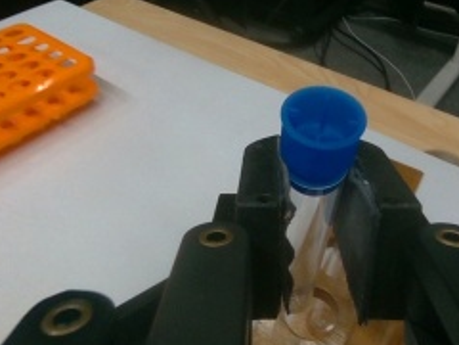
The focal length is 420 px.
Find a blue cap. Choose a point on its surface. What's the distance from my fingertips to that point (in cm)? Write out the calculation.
Where the fingertips would meet: pixel (301, 175), depth: about 11.2 cm
Blue cap: pixel (324, 137), depth: about 7.3 cm
Forward = object depth - fingertip depth = 7.3 - 11.2 = -3.9 cm
Right of the fingertips: about 0.1 cm
Down from the fingertips: about -0.9 cm
Distance = sqrt(forward^2 + right^2 + down^2) = sqrt((-3.9)^2 + 0.1^2 + (-0.9)^2) = 4.0 cm
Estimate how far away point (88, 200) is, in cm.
32.0
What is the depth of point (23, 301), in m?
0.26
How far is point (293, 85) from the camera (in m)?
0.48
